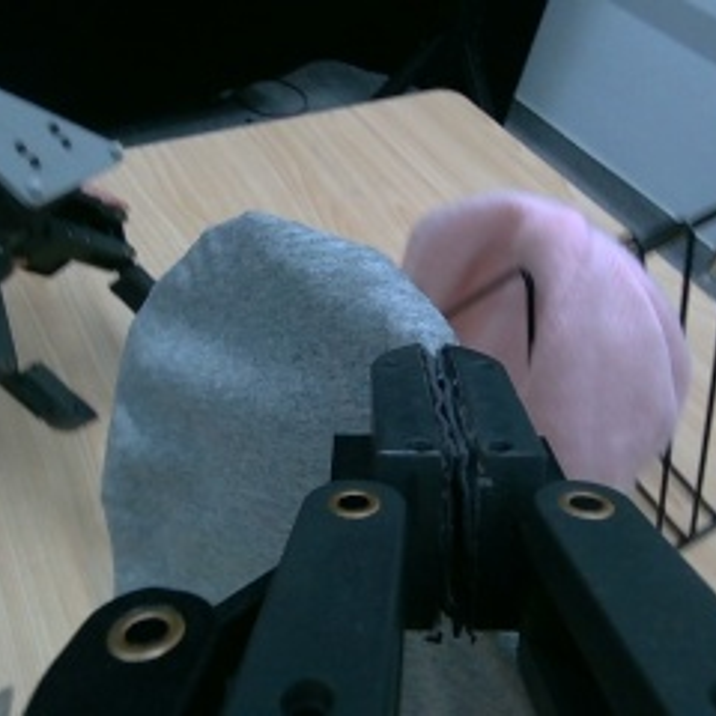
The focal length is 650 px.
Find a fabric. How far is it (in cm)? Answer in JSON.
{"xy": [601, 374], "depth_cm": 24.6}
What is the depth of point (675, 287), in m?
0.550
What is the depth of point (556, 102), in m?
1.734
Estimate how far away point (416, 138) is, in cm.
64.2
